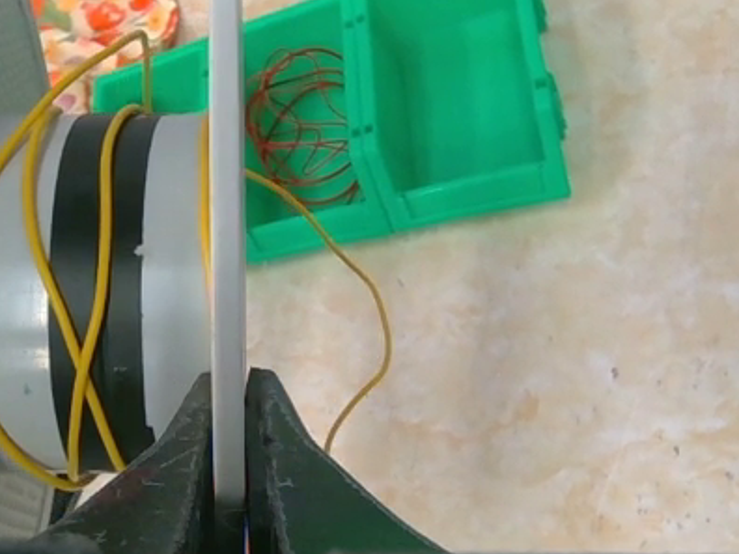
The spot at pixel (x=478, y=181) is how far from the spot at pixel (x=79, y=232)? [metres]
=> ~0.414 metres.
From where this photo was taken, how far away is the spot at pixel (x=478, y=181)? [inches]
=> ~21.5 inches.
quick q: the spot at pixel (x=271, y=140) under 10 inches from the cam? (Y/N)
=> N.
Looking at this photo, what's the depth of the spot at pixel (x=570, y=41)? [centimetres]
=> ~60.0 centimetres.
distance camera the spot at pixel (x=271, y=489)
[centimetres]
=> ~8.9 centimetres.
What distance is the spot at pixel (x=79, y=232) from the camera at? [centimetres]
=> ~15.6 centimetres.
